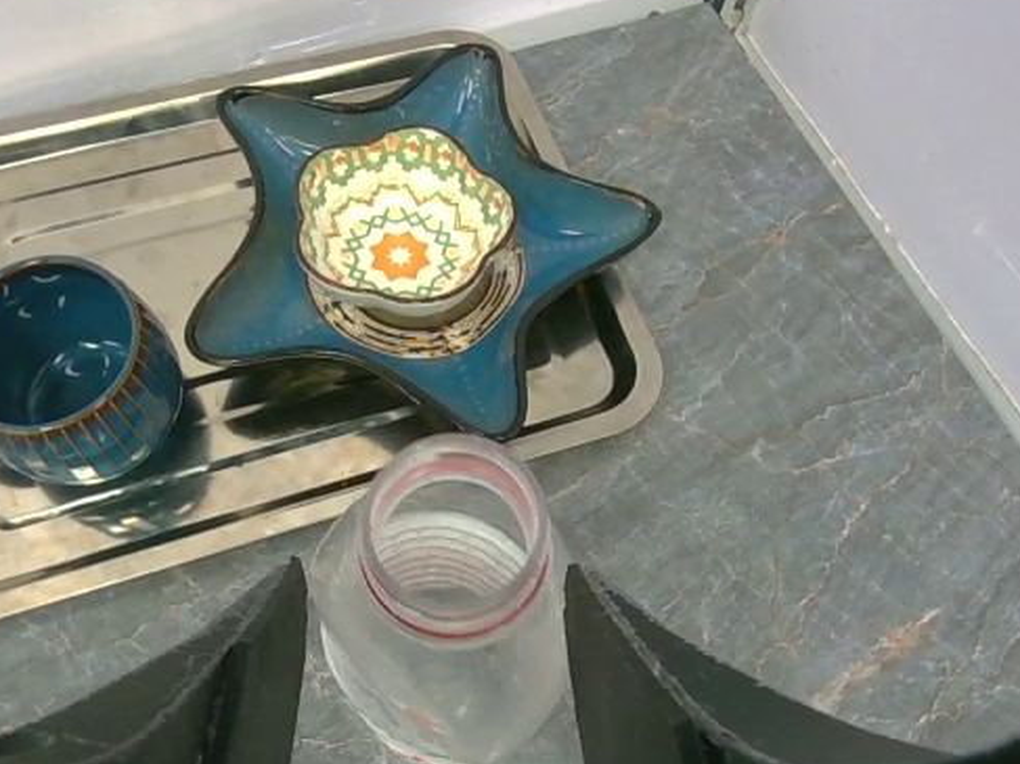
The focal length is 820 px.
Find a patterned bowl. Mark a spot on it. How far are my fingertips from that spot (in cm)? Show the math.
Where the fingertips would meet: pixel (435, 587), depth ~ 14.9 cm
Patterned bowl: pixel (405, 229), depth ~ 38.6 cm
Forward = object depth - fingertip depth = 38.6 - 14.9 = 23.7 cm
Right of the fingertips ~ -1.7 cm
Down from the fingertips ~ -13.5 cm
Total distance = sqrt(forward**2 + right**2 + down**2) = sqrt(23.7**2 + (-1.7)**2 + (-13.5)**2) = 27.3 cm
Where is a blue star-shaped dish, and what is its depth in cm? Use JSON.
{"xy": [262, 312], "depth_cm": 36.8}
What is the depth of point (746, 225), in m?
0.43
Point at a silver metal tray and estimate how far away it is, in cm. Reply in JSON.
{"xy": [130, 183], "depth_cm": 42.1}
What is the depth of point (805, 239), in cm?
42.8
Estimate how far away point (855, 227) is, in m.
0.43
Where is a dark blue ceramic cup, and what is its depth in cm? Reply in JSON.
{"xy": [57, 365], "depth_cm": 36.3}
